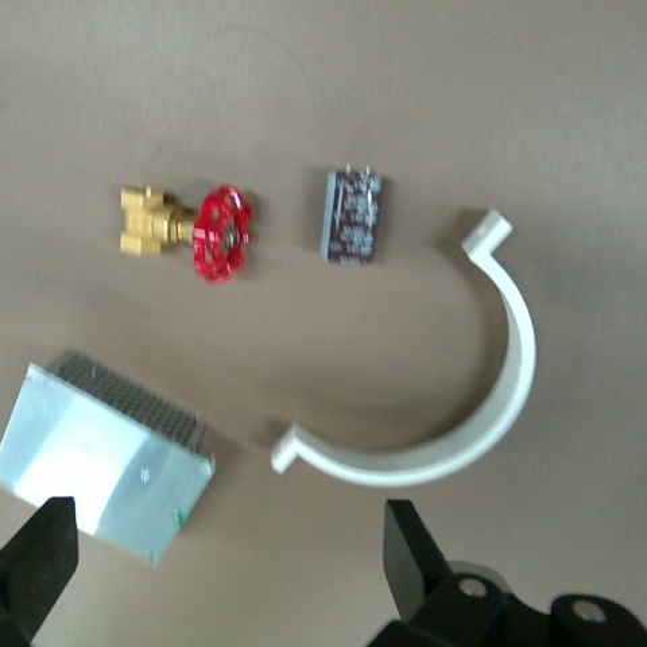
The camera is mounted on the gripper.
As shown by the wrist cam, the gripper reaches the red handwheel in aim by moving up.
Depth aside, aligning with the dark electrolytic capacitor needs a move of 5.6 centimeters right and 12.1 centimeters up.
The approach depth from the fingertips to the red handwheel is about 11.2 centimeters.
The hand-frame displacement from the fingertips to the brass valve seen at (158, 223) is 4.7 centimeters left, 10.9 centimeters up and 13.2 centimeters forward.
